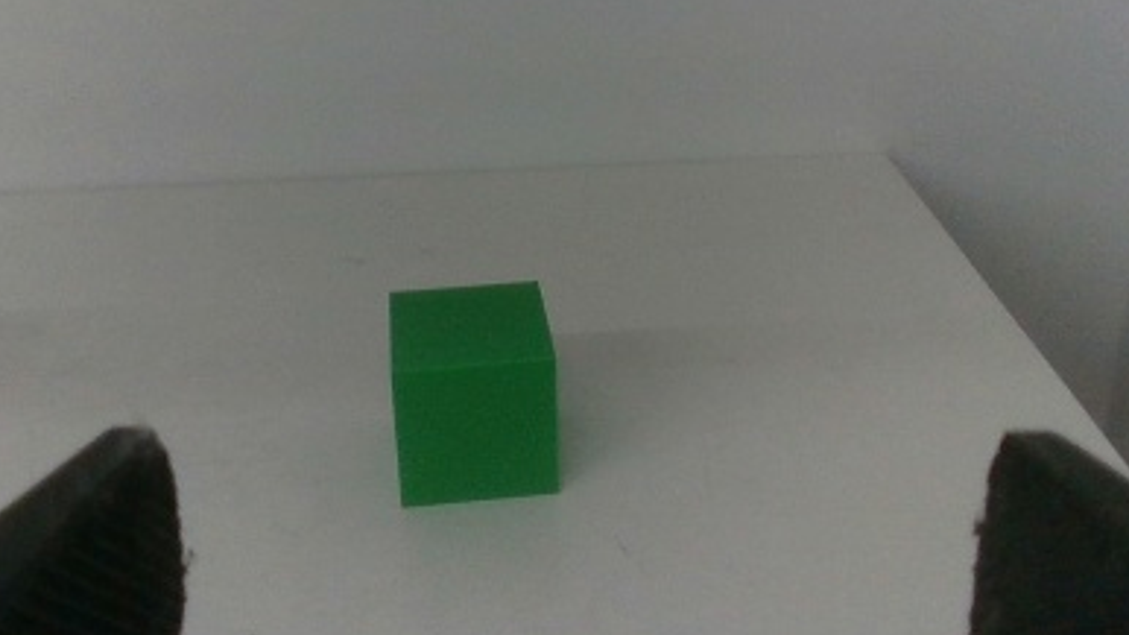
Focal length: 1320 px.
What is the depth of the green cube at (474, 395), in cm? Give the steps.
True size ≈ 6.7 cm
Edge pixels: (466, 287), (483, 500)
Size in pixels = sqrt((483 - 466)^2 + (500 - 287)^2) = 214 px
Distance from the camera = focal length * true size / size in pixels = 1320 * 6.7 / 214 = 41.3 cm
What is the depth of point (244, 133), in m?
0.649
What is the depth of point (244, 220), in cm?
61.4
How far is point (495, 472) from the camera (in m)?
0.407
